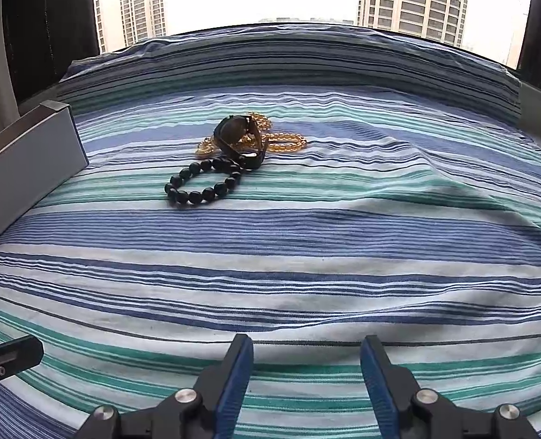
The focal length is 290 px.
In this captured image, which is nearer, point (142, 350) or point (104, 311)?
point (142, 350)

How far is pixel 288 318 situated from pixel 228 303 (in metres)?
0.039

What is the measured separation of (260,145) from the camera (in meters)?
0.297

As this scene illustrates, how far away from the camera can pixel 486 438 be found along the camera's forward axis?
4.5 centimetres

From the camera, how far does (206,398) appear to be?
0.237 feet

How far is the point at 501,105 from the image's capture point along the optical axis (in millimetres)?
464

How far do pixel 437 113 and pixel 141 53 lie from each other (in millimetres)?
648

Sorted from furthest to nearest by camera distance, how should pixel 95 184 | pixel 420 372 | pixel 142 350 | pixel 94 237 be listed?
1. pixel 95 184
2. pixel 94 237
3. pixel 142 350
4. pixel 420 372

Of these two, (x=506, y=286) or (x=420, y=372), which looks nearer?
(x=420, y=372)

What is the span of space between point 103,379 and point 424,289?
22.1 cm

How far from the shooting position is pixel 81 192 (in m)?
0.305

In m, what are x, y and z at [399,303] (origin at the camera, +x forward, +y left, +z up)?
(0.166, -0.082, -0.053)

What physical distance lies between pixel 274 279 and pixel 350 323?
5.9 cm

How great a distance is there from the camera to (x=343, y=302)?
6.72 inches

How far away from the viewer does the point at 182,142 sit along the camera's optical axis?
1.200ft

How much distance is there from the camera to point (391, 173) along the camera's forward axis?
0.281 m

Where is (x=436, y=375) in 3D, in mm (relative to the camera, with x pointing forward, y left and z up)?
(126, -93, -87)
